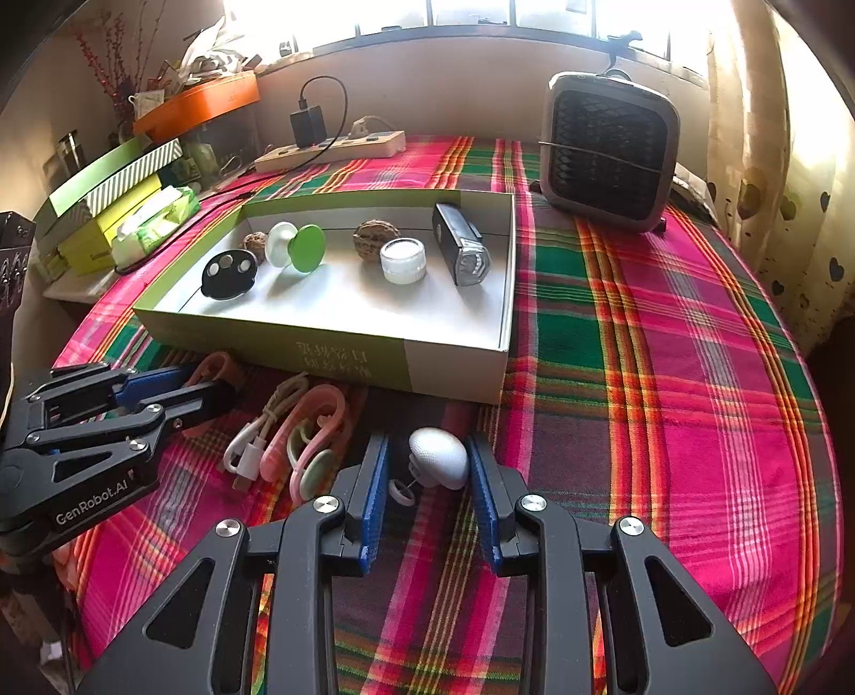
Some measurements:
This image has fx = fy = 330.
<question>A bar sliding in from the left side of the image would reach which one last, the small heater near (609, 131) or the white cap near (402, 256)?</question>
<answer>the small heater</answer>
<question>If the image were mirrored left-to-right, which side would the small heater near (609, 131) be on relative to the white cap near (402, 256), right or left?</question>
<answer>left</answer>
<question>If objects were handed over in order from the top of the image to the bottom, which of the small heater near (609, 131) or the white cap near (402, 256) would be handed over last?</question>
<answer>the white cap</answer>
